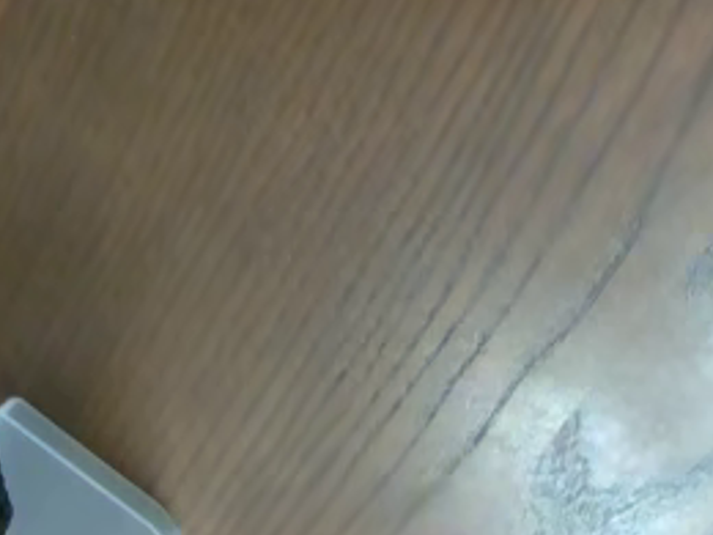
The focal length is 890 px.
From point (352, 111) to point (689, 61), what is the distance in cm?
8.3

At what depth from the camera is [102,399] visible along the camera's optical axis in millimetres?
254

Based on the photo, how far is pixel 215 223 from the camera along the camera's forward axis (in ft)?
0.764

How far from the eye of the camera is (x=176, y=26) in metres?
0.217

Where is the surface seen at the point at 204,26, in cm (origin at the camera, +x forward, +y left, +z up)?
(21.6, 3.7, 5.9)

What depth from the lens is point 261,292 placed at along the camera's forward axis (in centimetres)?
23.8

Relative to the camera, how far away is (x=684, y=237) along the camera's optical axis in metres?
0.219

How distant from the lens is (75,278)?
0.243 meters

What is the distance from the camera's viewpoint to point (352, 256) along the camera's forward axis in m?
0.231

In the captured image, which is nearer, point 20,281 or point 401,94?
point 401,94

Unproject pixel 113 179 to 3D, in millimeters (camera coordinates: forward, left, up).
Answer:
(232, 62, 23)

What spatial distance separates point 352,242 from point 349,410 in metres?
0.047

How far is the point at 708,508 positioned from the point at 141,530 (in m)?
0.157

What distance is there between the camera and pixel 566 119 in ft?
0.699

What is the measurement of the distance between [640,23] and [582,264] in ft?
0.203

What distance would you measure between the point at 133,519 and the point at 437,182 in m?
0.129

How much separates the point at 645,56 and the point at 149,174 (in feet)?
0.418

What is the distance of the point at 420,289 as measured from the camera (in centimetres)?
23.2

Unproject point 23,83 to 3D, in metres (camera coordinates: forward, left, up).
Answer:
(0.227, 0.084, 0.047)

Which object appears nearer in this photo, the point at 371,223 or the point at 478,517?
the point at 371,223
